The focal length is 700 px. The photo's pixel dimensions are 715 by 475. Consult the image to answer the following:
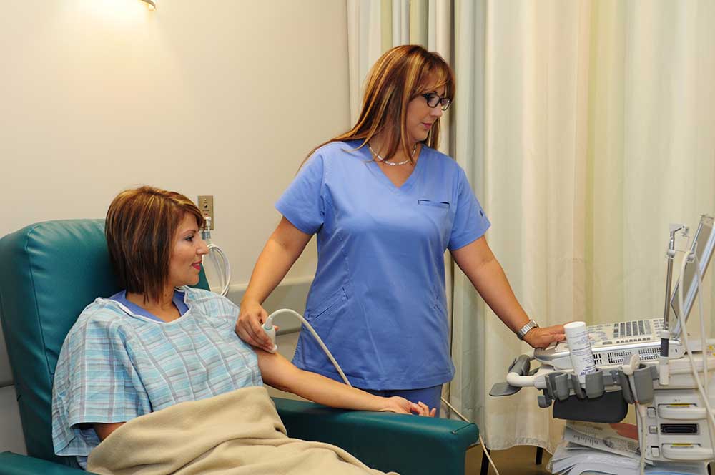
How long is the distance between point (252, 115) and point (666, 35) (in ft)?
4.28

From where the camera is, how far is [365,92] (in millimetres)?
1773

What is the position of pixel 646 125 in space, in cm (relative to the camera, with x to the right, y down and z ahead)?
(86, -33, 208)

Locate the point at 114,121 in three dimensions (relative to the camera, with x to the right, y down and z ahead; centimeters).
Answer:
(-68, -32, 197)

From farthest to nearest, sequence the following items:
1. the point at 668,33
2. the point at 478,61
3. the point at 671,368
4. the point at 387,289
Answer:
1. the point at 478,61
2. the point at 668,33
3. the point at 387,289
4. the point at 671,368

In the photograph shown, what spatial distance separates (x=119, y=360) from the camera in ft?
4.44

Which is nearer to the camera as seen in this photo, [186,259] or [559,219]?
[186,259]

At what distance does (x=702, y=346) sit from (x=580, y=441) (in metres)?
0.36

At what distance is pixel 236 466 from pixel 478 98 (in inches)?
61.9

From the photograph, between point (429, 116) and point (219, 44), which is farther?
point (219, 44)

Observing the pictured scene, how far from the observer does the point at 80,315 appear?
142 centimetres

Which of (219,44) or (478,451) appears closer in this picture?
(219,44)

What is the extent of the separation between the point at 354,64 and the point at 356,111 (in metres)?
0.18

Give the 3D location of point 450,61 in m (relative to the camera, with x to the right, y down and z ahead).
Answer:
(0.33, -0.63, 2.52)

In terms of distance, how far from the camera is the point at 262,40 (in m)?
2.38

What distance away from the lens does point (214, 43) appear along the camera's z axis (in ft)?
7.30

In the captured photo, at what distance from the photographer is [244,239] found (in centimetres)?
233

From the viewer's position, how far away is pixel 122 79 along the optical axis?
198 centimetres

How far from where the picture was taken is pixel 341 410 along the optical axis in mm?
1578

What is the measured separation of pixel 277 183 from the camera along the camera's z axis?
2443mm

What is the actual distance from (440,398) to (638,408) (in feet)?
1.78

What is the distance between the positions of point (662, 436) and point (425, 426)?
1.60ft

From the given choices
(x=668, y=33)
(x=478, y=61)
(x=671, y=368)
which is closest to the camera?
(x=671, y=368)
